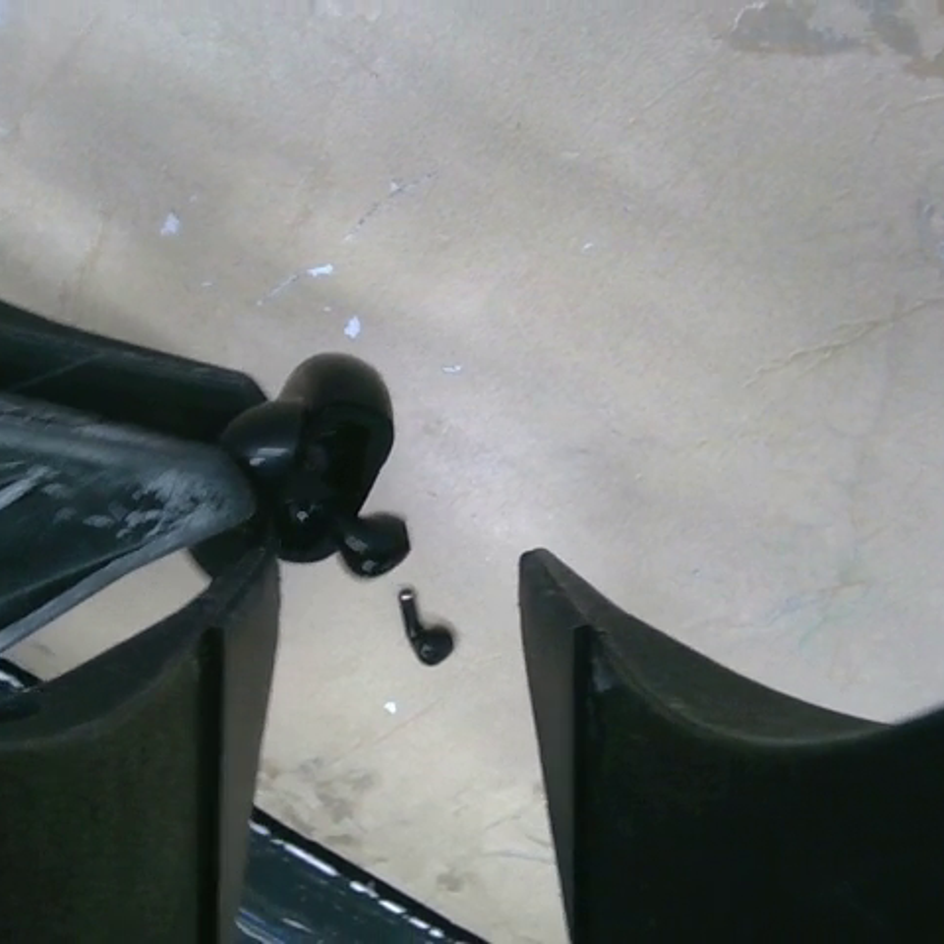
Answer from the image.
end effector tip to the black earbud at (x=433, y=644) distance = 6.5 in
